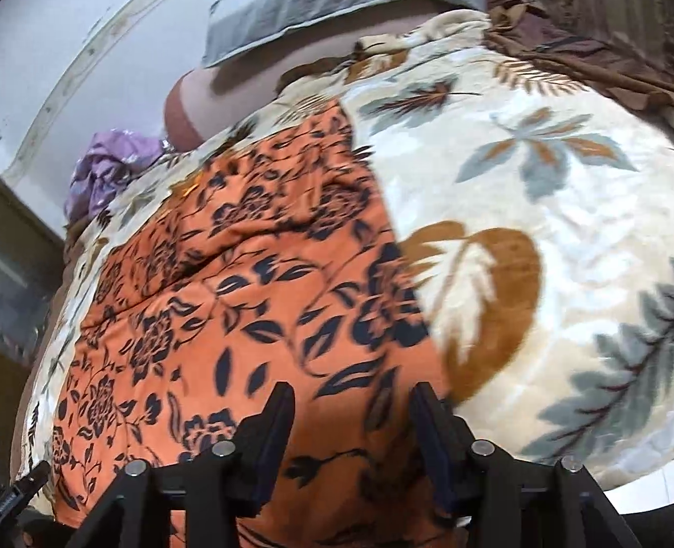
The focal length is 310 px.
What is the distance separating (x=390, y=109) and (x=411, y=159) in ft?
0.449

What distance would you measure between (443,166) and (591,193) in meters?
0.122

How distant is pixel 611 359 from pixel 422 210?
15.7 centimetres

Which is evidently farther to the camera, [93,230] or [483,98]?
[93,230]

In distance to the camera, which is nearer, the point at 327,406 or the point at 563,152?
the point at 327,406

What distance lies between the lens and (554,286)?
137 millimetres

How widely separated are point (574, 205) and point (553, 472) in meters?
0.173

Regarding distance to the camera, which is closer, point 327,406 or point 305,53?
point 327,406

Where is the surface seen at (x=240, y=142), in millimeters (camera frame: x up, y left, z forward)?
(246, 178, 519)

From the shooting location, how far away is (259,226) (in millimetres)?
265

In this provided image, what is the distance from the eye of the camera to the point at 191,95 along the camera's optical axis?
0.606 metres

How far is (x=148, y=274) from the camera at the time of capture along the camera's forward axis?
333mm

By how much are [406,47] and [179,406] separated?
67.2 cm

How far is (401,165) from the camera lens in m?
0.262

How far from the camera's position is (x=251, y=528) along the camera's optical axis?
0.434 feet

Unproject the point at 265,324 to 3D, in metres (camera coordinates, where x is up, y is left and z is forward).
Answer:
(-0.033, 0.047, 0.198)

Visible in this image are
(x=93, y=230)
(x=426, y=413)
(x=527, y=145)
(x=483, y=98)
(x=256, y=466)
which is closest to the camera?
(x=256, y=466)

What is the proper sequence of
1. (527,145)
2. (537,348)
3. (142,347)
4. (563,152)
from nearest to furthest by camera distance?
(537,348) → (563,152) → (527,145) → (142,347)

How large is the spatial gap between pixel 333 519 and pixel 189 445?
0.110 m

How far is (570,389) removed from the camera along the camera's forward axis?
10.8 cm

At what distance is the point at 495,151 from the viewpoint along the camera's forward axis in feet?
0.718

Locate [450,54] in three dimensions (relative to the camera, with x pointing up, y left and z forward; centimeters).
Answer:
(37.5, -18.2, 39.8)

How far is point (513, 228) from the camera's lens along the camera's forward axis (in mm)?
168
